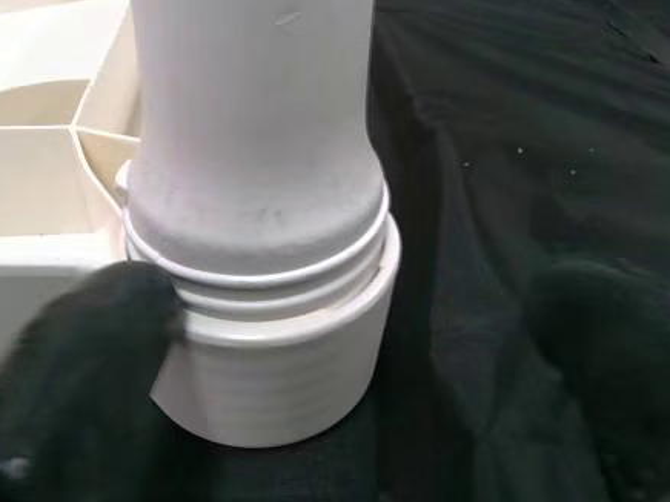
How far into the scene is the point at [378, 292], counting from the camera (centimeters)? Somewhere near 10.4 centimeters.
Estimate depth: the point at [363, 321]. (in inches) Around 4.1 inches.
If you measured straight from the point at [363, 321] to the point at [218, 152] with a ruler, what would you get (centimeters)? approx 3.8 centimeters
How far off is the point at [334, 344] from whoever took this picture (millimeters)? It's 102 millimeters away.
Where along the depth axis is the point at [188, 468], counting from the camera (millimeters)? Around 116 millimeters.
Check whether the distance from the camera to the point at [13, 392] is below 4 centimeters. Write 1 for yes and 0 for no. 0
